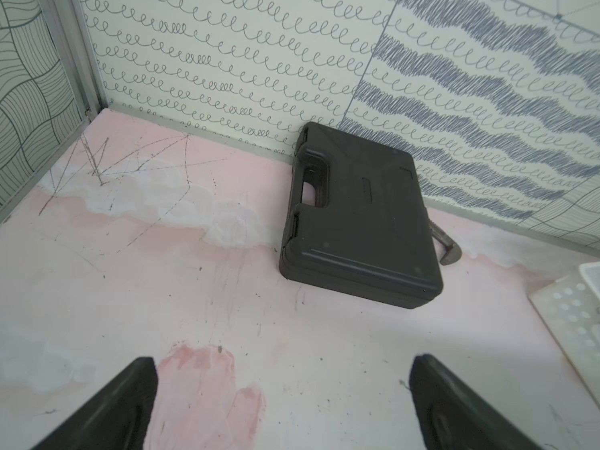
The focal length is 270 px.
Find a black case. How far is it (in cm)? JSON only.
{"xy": [357, 245], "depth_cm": 30.6}
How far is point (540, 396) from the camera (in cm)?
33.1
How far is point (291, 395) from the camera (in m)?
0.266
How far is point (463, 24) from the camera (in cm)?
31.2
